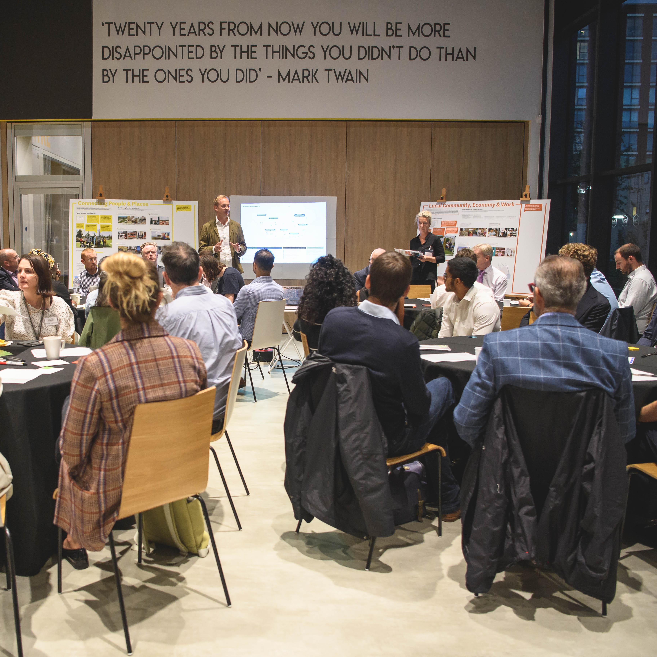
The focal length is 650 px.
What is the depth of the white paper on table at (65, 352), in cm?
332.0
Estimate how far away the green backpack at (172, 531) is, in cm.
284.4
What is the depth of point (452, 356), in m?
3.334
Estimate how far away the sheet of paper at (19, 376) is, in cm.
271.3
